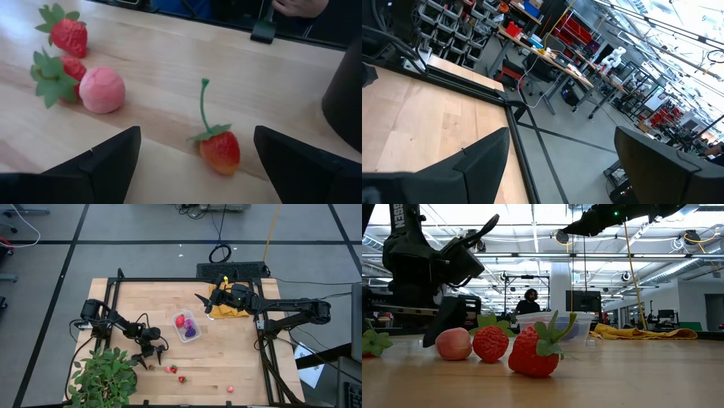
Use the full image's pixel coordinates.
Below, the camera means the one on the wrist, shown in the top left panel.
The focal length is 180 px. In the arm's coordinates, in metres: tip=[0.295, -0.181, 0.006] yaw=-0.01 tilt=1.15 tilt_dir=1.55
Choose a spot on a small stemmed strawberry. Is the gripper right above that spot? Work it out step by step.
Small stemmed strawberry: pixel (220, 152)
Going straight down, the gripper lands at: (198, 138)
Offset right in the picture: about 0.011 m
Offset up in the picture: about -0.010 m
Picture right, in the arm's axes = (cos(yaw), sin(yaw)) = (cos(-0.01), sin(-0.01)) = (1.000, -0.010)
Picture up, in the arm's axes = (-sin(yaw), cos(yaw)) = (0.010, 1.000)
Move = offset right * picture right + offset up * picture up = 0.011 * (1.000, -0.010) + (-0.010) * (0.010, 1.000) = (0.011, -0.010) m
Goal = tip + move = (0.295, -0.181) + (0.011, -0.010) = (0.306, -0.191) m
Length of the move = sqrt(0.011^2 + (-0.010)^2) = 0.015 m
Lined up (within 0.02 m)? 0.015 < 0.02, so yes
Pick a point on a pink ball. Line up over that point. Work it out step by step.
Pink ball: pixel (102, 89)
Going straight down, the gripper lands at: (198, 138)
Offset right in the picture: about -0.065 m
Offset up in the picture: about 0.030 m
Picture right, in the arm's axes = (cos(yaw), sin(yaw)) = (cos(-0.01), sin(-0.01)) = (1.000, -0.010)
Picture up, in the arm's axes = (-sin(yaw), cos(yaw)) = (0.010, 1.000)
Move = offset right * picture right + offset up * picture up = -0.065 * (1.000, -0.010) + 0.030 * (0.010, 1.000) = (-0.065, 0.031) m
Goal = tip + move = (0.295, -0.181) + (-0.065, 0.031) = (0.230, -0.150) m
Length of the move = sqrt((-0.065)^2 + 0.031^2) = 0.072 m
Already lined up (within 0.02 m)? 0.072 >= 0.02, so no
